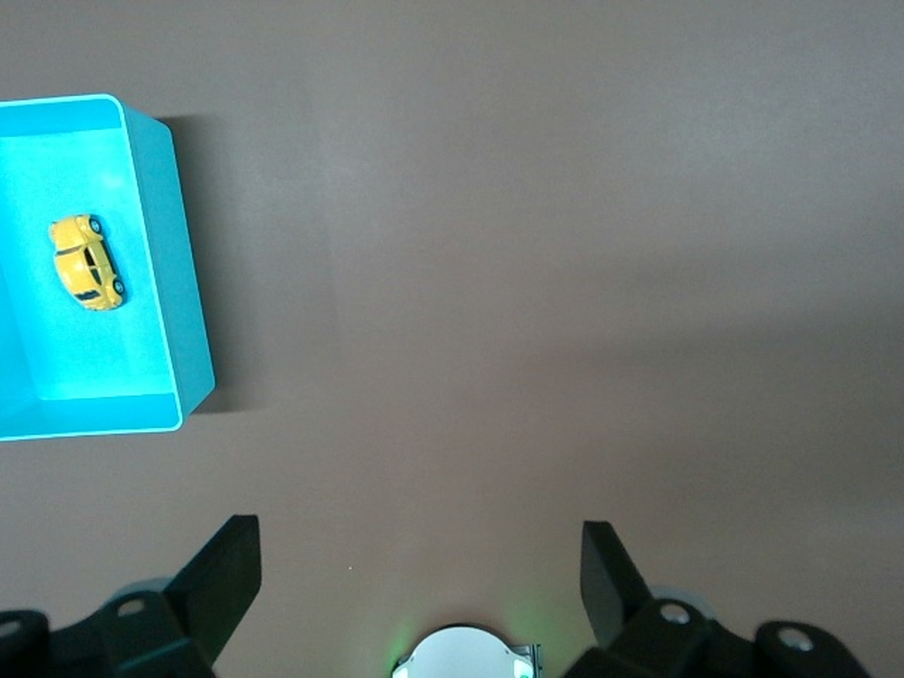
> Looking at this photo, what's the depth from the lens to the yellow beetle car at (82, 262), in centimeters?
around 58.0 cm
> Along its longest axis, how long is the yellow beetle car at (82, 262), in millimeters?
around 102 mm
